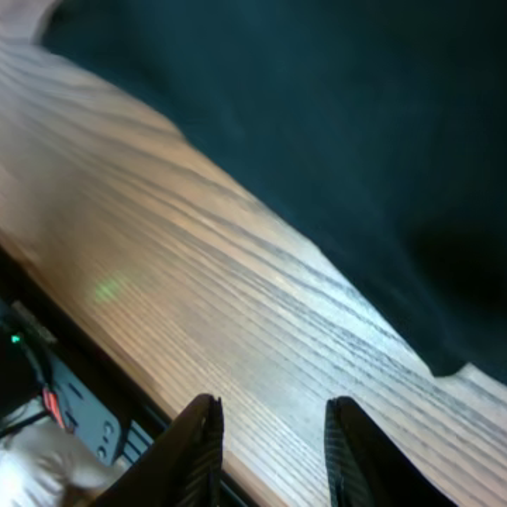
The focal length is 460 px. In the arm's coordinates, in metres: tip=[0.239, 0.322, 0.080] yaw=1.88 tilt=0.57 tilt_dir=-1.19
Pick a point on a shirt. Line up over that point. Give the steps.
Shirt: at (461, 141)
Going straight down, the gripper lands at: (410, 253)
Offset right in the image: about 0.010 m
Offset up in the image: about 0.041 m
Image right, in the arm's axes = (cos(yaw), sin(yaw)) = (cos(1.88), sin(1.88)) = (-0.304, 0.953)
Image up, in the arm's axes = (-sin(yaw), cos(yaw)) = (-0.953, -0.304)
Move = offset right * image right + offset up * image up = 0.010 * (-0.304, 0.953) + 0.041 * (-0.953, -0.304) = (-0.042, -0.003) m
Target = tip + move = (0.239, 0.322) + (-0.042, -0.003) = (0.197, 0.319) m
Length of the move = sqrt((-0.042)^2 + (-0.003)^2) = 0.042 m
Lined up to begin with (within 0.02 m)? 0.042 >= 0.02, so no
